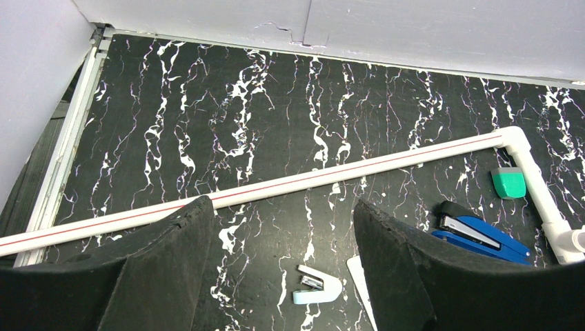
> Planning a pinch grasp on the green eraser: how wide is it (centimetres)?
4.7
> What's the z-distance of the green eraser from the camera (centimetres)?
49.4
